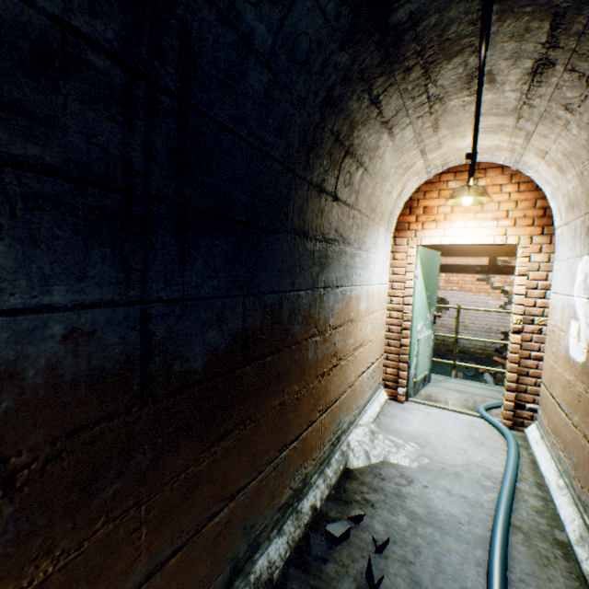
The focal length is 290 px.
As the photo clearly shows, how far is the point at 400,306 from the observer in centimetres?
394

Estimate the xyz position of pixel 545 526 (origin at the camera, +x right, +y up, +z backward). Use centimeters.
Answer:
(176, -163, -207)

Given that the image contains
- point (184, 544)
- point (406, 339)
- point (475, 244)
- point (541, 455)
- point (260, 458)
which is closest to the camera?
point (184, 544)

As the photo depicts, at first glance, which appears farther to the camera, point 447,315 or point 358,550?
point 447,315

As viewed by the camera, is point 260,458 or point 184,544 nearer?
point 184,544

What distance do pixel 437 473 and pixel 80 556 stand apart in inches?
106

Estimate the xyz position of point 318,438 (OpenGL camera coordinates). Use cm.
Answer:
(19, -111, -227)

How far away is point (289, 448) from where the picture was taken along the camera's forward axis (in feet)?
6.10

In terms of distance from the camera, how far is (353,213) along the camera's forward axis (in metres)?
2.54

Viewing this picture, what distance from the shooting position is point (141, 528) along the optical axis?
38.7 inches

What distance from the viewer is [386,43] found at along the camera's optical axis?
5.14 feet

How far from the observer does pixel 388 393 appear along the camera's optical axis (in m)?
4.07

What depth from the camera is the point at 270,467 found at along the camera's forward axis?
1.67 meters

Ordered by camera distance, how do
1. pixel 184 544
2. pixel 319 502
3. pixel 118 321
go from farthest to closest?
1. pixel 319 502
2. pixel 184 544
3. pixel 118 321

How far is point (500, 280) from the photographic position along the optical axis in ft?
23.9

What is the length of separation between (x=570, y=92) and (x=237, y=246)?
7.51 ft

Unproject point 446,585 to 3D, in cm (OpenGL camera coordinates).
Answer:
(85, -163, -164)

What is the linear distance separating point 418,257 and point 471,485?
253cm

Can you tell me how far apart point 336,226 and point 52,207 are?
181 centimetres

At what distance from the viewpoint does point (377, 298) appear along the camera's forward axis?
140 inches

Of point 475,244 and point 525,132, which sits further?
point 475,244

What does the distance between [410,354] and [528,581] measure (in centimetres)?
245

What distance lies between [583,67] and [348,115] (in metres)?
1.28
